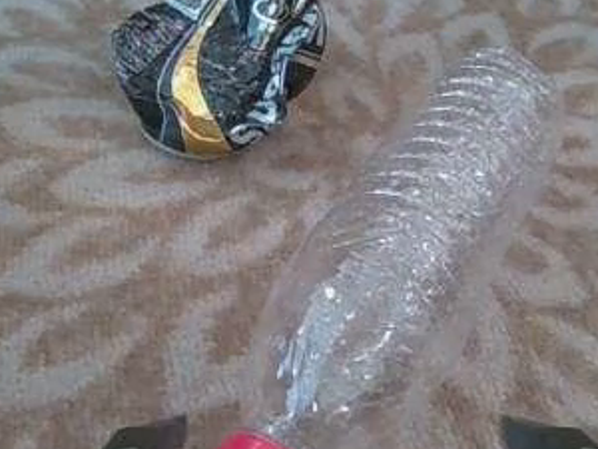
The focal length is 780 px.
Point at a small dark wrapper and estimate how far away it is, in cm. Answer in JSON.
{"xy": [212, 62], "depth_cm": 33.4}
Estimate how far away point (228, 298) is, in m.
0.29
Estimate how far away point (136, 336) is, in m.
0.28
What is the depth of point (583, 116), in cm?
39.7
